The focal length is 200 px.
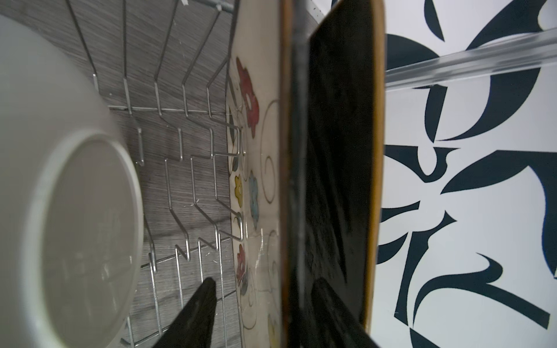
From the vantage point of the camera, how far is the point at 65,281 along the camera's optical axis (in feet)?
0.252

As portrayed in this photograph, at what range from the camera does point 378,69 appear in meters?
0.065

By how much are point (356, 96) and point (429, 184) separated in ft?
1.387

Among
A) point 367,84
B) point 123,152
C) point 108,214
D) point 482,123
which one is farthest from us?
point 482,123

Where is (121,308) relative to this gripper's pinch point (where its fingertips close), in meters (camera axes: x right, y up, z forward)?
(-0.090, -0.028, 0.029)

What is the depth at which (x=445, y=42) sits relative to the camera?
352mm

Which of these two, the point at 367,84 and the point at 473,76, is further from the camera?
the point at 473,76

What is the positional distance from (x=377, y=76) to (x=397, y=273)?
45.6 cm

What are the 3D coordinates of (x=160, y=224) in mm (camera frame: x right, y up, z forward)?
(-122, -52, 227)

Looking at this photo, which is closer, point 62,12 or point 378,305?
point 62,12

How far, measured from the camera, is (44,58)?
9.1 centimetres

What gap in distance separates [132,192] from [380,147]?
0.564ft

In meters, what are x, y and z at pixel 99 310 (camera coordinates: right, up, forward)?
(-0.085, -0.064, 0.099)

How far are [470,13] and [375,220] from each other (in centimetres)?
42.8

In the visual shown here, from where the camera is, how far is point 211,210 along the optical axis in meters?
0.263

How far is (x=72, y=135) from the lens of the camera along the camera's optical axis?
0.088 m

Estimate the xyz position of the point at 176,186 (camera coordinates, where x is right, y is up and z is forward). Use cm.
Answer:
(-10.5, -1.1, 23.1)

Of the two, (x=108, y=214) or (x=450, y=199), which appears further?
(x=450, y=199)

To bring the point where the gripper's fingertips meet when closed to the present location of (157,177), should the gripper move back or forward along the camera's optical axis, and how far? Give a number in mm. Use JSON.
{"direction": "forward", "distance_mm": 124}

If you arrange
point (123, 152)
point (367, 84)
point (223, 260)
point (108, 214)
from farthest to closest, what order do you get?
point (223, 260)
point (123, 152)
point (108, 214)
point (367, 84)

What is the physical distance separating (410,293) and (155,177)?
0.478 m

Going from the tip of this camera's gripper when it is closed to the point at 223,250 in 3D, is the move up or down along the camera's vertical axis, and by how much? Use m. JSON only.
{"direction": "down", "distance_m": 0.051}

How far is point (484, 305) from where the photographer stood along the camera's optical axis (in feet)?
0.994

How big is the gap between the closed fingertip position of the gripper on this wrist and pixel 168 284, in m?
0.206

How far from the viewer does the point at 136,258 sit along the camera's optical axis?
154 millimetres

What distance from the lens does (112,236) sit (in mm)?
122

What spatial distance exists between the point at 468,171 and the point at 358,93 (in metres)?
0.421
